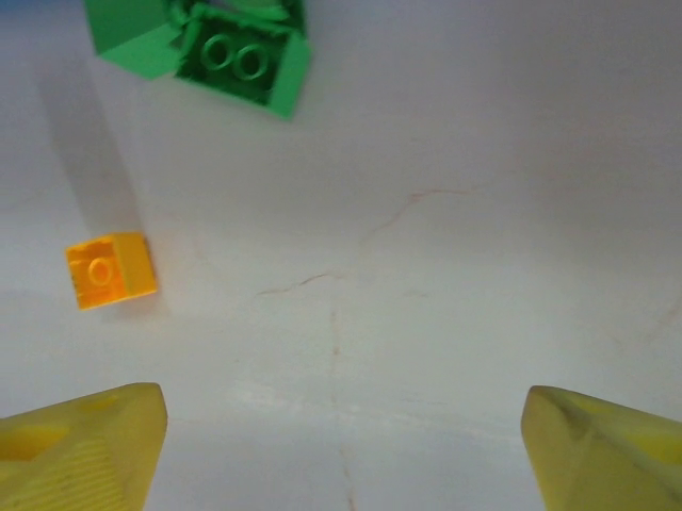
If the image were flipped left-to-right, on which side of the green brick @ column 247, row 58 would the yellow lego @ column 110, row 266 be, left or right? right
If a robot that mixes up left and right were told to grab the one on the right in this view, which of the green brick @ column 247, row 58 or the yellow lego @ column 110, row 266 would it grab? the yellow lego
